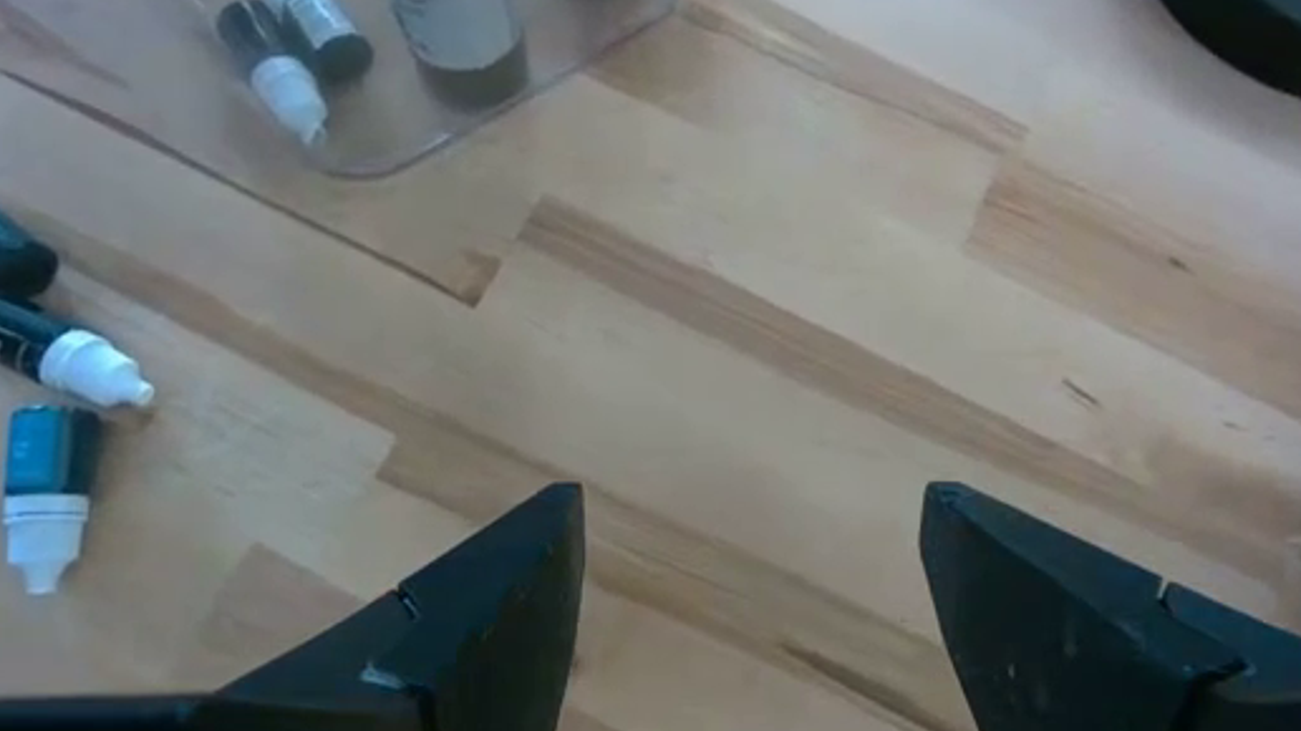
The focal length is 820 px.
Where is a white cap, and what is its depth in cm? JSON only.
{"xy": [46, 518], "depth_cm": 20.9}
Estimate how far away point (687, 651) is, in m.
0.229
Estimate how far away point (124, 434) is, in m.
0.230
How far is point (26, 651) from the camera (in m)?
0.214
